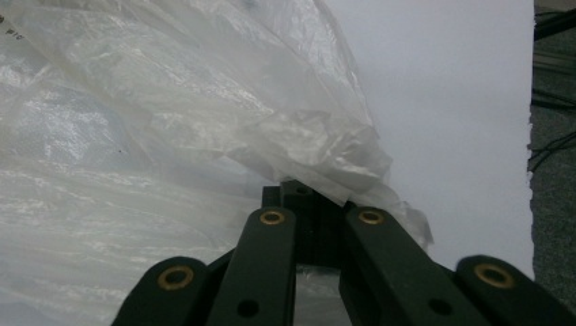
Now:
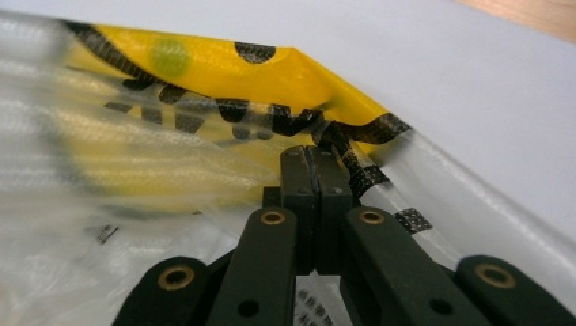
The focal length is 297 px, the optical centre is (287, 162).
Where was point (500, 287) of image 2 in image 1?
on the gripper
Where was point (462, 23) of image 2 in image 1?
out of view
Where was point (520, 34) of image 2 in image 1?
out of view
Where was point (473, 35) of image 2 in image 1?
out of view
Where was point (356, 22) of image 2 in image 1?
out of view
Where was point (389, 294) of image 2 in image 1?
on the gripper
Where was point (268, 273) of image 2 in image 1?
on the gripper
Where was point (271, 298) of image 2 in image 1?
on the gripper
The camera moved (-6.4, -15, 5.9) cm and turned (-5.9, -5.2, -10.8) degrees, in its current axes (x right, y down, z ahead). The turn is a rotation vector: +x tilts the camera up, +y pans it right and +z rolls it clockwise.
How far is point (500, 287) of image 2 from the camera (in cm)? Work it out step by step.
Same point in image 1: it moves with the camera, so can't triangulate
Depth by eye ≈ 5.6 cm
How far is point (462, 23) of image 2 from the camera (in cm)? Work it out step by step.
Same point in image 1: out of view, so can't triangulate
Depth by eye ≈ 13.9 cm
